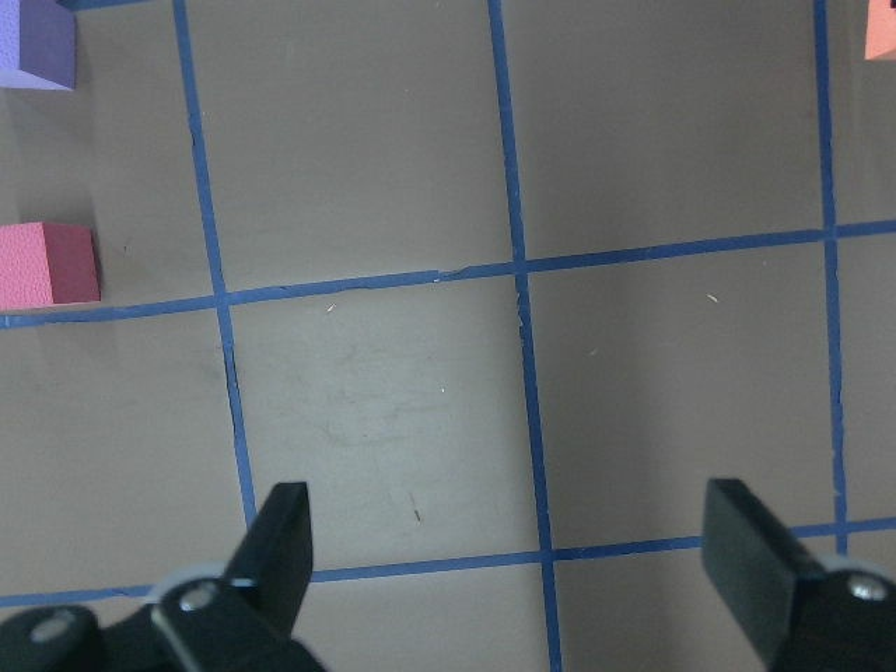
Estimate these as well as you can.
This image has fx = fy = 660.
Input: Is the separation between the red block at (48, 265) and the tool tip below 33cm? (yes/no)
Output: No.
